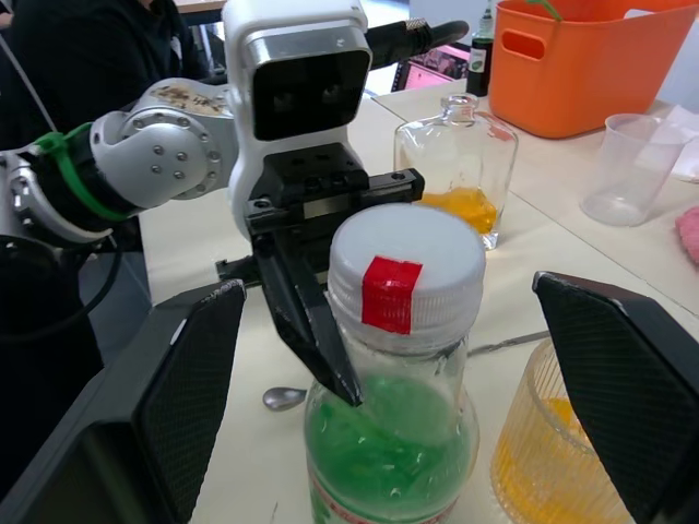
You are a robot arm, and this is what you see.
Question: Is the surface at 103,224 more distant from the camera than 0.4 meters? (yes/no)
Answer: no

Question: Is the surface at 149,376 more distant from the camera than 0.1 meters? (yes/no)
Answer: no

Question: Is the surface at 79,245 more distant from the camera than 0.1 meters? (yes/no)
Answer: yes

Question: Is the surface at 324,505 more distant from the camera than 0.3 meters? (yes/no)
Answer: no

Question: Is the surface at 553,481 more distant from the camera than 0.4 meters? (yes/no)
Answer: no

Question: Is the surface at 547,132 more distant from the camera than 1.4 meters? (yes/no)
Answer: no

